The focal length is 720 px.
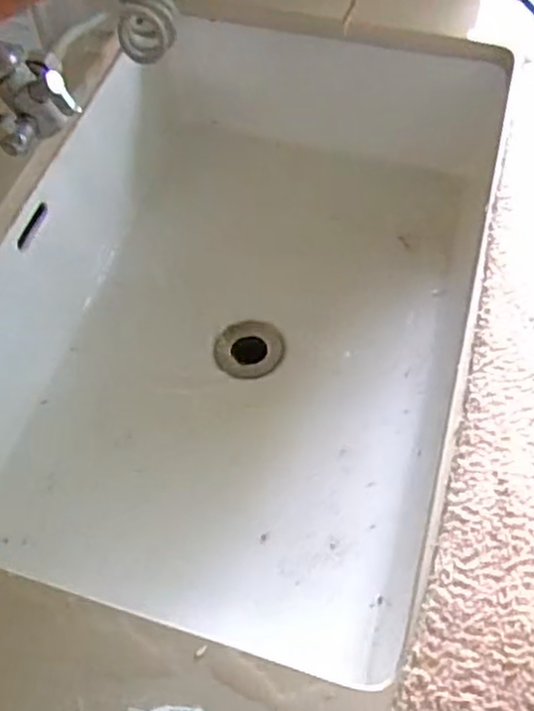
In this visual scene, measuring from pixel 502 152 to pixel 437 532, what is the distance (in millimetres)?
294

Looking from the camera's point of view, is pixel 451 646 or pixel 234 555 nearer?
pixel 451 646

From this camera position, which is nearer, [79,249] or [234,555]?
[234,555]

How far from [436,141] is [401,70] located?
3.08 inches

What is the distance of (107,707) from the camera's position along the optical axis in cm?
34.5

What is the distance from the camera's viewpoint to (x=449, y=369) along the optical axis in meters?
0.586

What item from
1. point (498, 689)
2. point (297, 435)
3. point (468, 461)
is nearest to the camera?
point (498, 689)

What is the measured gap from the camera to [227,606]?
0.508m

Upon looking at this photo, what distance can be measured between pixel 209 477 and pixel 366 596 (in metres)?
0.146

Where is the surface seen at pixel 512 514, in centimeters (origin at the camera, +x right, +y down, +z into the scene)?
(12.9, 8.3, 38.8)

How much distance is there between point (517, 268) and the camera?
1.548 feet

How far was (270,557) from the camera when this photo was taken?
0.525 meters

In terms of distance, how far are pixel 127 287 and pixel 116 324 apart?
0.119ft

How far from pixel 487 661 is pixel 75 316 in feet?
1.375

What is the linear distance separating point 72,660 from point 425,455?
0.294 meters

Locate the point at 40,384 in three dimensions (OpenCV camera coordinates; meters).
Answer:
(-0.187, 0.024, 0.588)

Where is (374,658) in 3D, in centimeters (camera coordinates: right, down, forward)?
(7.1, 20.1, 48.5)

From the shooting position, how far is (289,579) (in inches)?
20.33

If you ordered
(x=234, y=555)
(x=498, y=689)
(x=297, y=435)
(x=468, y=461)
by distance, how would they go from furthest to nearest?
(x=297, y=435), (x=234, y=555), (x=468, y=461), (x=498, y=689)

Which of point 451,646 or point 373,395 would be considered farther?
point 373,395

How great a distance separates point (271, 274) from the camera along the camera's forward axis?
0.672 metres

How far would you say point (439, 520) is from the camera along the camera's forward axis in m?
0.391

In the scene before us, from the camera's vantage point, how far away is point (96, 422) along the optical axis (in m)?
0.582
